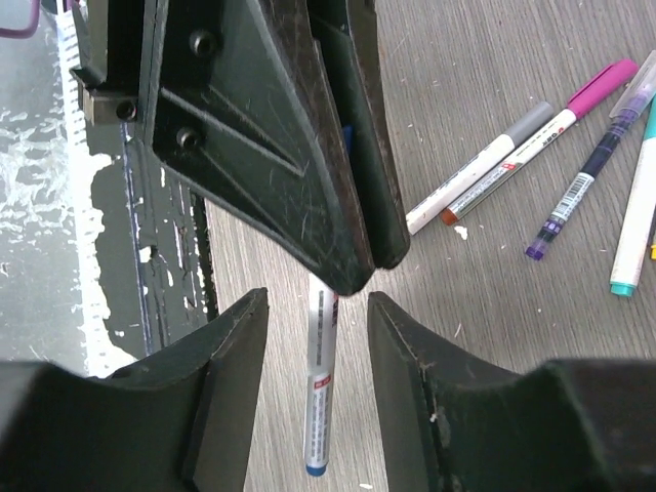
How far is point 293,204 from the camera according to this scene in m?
0.116

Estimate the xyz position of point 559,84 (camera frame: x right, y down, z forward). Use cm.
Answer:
(15.2, -10.7, 25.5)

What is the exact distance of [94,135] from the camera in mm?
371

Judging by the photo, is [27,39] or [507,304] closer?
[507,304]

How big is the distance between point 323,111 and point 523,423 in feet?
0.271

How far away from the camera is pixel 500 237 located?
0.852 feet

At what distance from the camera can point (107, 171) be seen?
0.364 meters

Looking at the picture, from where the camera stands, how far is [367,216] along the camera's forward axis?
0.122 metres

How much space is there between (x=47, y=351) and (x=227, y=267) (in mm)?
202

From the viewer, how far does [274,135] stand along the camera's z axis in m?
0.112

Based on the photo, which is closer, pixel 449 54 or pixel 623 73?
pixel 623 73

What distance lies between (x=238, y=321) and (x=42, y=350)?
36.2cm

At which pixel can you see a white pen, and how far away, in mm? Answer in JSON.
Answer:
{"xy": [320, 394], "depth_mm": 141}

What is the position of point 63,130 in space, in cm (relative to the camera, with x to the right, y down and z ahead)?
(-25.1, -11.6, 38.5)

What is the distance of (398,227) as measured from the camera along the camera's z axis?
12.0 cm

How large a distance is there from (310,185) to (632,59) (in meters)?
0.255

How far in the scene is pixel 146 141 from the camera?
127 mm
